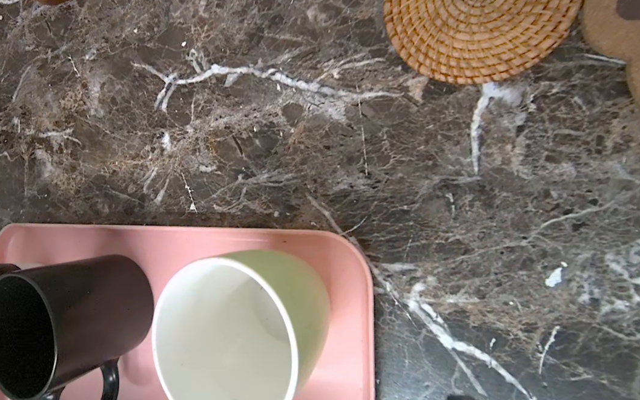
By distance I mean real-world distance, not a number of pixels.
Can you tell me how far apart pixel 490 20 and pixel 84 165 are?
13.37 inches

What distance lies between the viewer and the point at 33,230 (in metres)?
0.359

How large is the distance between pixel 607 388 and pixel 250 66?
0.284 m

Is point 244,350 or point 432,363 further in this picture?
point 432,363

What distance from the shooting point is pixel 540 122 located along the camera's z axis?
0.258m

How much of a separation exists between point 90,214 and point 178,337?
0.201 metres

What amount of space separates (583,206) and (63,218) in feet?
1.325

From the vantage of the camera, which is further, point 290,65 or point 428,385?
point 290,65

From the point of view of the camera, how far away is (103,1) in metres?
0.345

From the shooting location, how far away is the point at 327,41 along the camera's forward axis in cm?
28.9

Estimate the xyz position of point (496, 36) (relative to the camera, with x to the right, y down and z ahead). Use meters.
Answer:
(0.100, -0.090, 0.258)

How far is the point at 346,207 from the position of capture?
0.286 metres

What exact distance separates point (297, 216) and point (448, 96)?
0.401 feet

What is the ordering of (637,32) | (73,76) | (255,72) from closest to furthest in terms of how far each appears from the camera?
(637,32)
(255,72)
(73,76)

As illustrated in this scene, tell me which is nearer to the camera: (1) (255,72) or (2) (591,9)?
(2) (591,9)

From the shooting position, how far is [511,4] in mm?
256

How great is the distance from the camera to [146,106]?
33.1cm

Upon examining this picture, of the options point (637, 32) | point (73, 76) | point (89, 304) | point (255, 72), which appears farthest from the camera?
point (73, 76)

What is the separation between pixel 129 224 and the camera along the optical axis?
33.6 cm

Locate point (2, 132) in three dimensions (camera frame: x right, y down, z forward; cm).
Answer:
(-34.0, -6.7, 38.2)

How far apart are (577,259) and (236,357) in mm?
198

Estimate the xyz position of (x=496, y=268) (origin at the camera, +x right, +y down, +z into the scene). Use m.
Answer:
(0.100, 0.037, 0.264)

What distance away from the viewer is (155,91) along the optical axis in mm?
329
